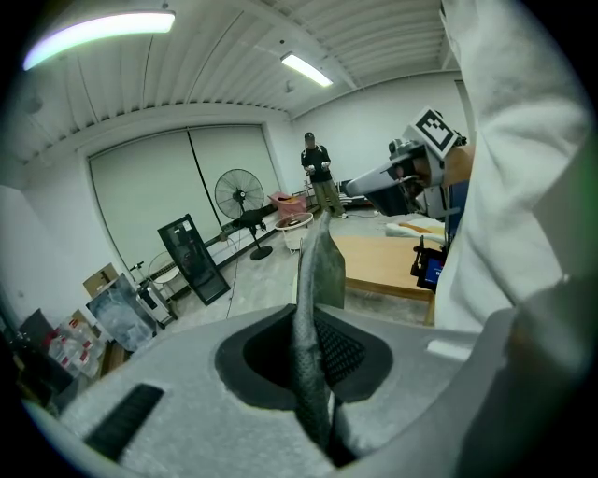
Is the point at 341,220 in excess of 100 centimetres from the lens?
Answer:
yes
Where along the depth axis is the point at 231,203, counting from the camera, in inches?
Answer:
77.1 inches
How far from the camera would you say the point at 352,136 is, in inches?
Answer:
112.3 inches
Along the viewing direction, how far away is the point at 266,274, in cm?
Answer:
180.8 centimetres
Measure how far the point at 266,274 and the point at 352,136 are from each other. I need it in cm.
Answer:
350.7 centimetres
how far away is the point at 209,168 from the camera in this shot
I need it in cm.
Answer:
224.8 centimetres
